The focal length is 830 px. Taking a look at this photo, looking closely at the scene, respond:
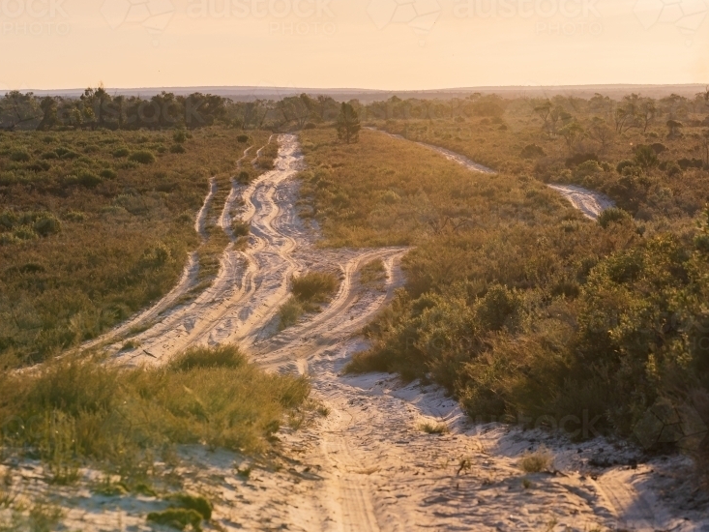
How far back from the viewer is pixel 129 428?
685cm

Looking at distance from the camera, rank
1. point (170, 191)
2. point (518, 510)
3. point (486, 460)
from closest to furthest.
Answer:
point (518, 510) < point (486, 460) < point (170, 191)

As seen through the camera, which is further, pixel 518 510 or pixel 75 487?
pixel 518 510

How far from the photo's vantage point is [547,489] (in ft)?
23.7

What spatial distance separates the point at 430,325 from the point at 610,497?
7.32 metres

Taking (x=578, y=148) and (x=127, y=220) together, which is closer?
(x=127, y=220)

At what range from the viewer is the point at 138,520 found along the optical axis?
542 centimetres

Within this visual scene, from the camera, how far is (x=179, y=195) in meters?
37.0

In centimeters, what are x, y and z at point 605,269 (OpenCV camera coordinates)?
(371, 5, 1235)

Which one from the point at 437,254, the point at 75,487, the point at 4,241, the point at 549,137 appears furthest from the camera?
the point at 549,137

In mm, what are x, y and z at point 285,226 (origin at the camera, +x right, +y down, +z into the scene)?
(-2581, -1471, 31134)

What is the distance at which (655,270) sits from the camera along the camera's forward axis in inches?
444

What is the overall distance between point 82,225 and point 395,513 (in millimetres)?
25712

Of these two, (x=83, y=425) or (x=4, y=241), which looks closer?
(x=83, y=425)

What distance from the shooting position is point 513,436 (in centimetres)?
912

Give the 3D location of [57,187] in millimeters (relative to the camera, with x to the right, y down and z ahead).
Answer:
(-13985, -3713, 38875)

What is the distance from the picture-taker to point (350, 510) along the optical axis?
7154mm

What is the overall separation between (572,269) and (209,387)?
778 centimetres

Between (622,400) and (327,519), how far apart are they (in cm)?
352

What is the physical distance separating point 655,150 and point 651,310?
44.8 metres

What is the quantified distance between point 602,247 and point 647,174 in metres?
25.1

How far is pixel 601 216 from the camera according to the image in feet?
76.5

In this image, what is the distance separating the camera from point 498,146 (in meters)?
57.4
